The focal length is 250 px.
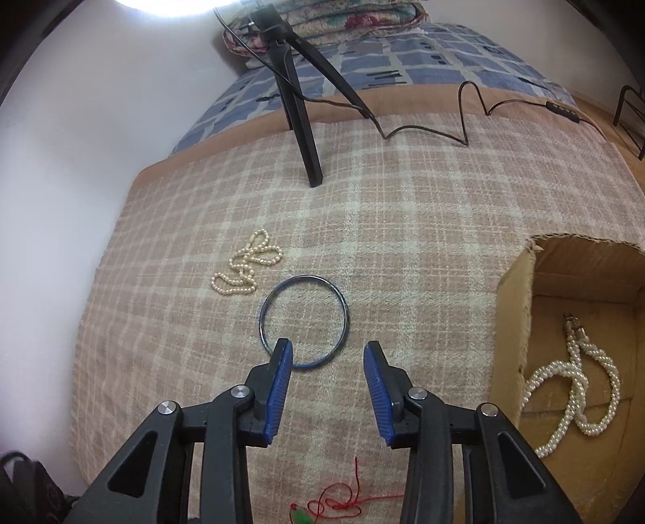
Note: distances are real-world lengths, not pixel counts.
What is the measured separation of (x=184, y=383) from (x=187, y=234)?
7.07 inches

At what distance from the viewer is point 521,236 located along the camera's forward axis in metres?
0.15

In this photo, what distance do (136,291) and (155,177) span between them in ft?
0.97

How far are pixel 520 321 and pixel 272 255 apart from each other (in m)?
0.19

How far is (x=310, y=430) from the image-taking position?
0.472 feet

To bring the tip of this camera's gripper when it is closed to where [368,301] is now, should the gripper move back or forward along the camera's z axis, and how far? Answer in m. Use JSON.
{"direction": "forward", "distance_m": 0.041}

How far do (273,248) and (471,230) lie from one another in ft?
0.55

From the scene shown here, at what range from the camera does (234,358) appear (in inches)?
7.23

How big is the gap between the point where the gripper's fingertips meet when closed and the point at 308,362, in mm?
43

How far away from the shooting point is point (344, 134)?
0.26 metres

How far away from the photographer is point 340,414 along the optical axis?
5.63 inches

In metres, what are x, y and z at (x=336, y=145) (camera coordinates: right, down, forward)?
(0.013, -0.155, 0.255)

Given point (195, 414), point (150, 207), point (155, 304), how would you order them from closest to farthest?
point (195, 414)
point (155, 304)
point (150, 207)

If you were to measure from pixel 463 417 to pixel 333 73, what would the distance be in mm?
306

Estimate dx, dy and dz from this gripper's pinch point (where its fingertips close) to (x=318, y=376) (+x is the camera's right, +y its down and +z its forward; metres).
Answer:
(-0.005, 0.029, 0.030)

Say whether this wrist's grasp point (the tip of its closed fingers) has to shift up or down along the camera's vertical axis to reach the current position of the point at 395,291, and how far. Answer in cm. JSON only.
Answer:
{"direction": "up", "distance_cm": 2.8}

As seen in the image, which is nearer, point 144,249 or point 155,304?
point 155,304

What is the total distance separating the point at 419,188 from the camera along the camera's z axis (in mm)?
196

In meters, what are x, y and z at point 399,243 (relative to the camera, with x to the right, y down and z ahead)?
(0.056, -0.028, 0.181)

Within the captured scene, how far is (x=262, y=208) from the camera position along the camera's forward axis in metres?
0.25

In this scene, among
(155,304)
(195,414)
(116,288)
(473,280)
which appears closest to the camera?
(195,414)

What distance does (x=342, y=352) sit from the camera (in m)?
0.16

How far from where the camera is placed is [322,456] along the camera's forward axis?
0.438 ft

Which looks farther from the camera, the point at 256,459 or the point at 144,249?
the point at 144,249

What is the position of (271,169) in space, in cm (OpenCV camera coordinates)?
(-6.4, -13.3, 27.1)

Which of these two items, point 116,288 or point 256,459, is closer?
point 256,459

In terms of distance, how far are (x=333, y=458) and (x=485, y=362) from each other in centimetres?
11.6
